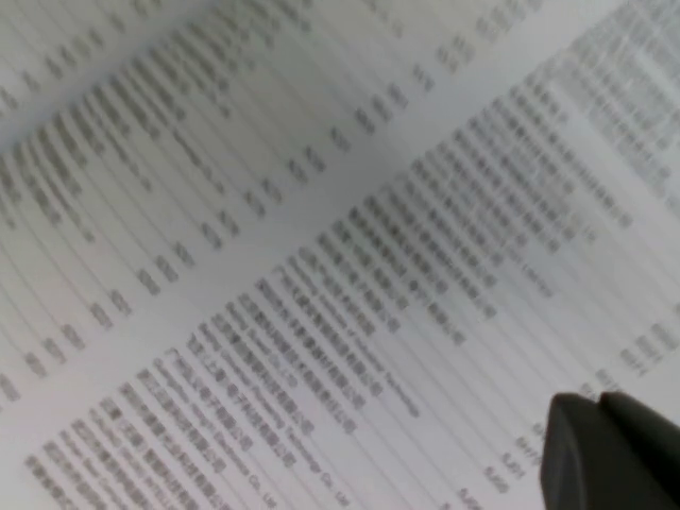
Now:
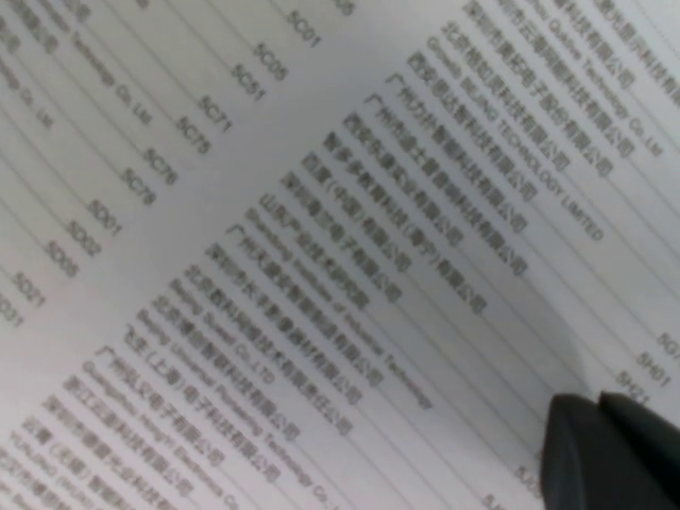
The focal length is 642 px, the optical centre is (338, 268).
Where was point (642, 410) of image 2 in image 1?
on the gripper
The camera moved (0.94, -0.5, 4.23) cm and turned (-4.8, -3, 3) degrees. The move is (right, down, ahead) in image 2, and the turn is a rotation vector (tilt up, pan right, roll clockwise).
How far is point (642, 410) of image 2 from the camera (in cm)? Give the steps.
In image 1: it moves with the camera, so can't triangulate
Depth by eye ≈ 10.7 cm
